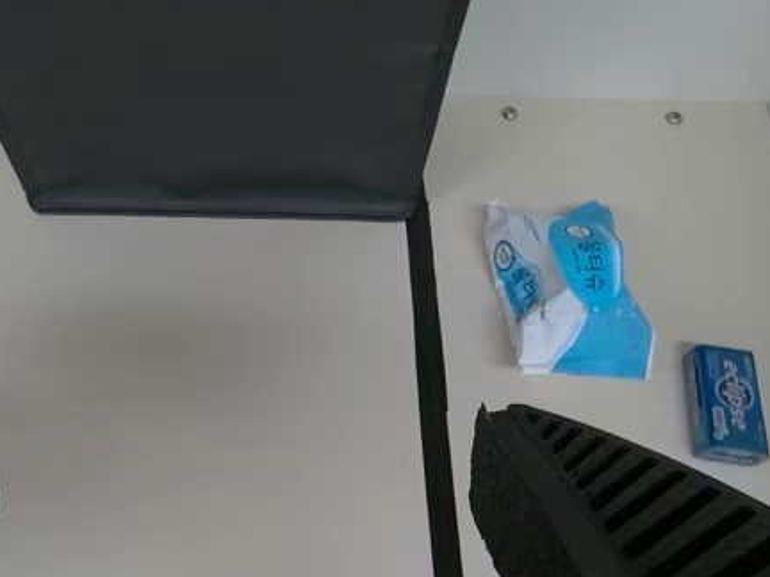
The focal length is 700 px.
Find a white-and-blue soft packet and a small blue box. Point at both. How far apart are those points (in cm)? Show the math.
White-and-blue soft packet: at (576, 321), depth ≈ 44.5 cm
Small blue box: at (722, 392), depth ≈ 45.9 cm
Offset in the image plane ≈ 11.3 cm
Depth offset = 45.9 - 44.5 = 1.4 cm
Total distance = sqrt(offset in the image plane^2 + depth offset^2) = sqrt(11.3^2 + 1.4^2) = 11.4 cm
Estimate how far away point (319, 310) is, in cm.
50.1
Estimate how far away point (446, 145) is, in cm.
57.1
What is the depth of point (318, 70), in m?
0.415
